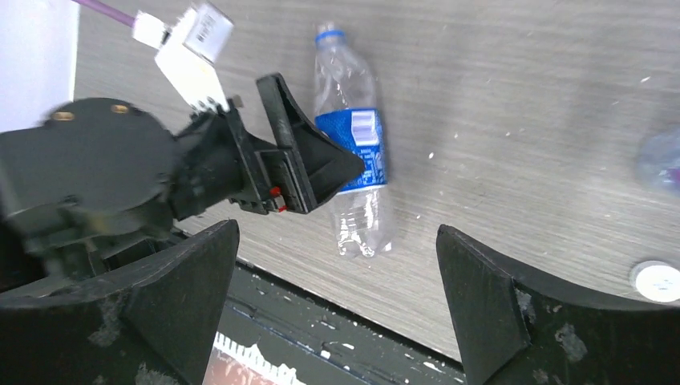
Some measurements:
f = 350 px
Query: If this photo were rotated 180 degrees, would the white cap at [655, 276] end up left of centre?
Result: yes
Query: Which of the white cap at [655, 276] or the bottle at [346, 100] leaves more empty space between itself and the bottom of the image?
Result: the bottle
Query: Is this statement false or true: the bottle at [346, 100] is not to the left of the white cap at [655, 276]?
Result: false
Query: If the photo is trimmed a little at a time from the bottom, which of the white cap at [655, 276] or the bottle at [346, 100] gets cut off first?
Result: the white cap
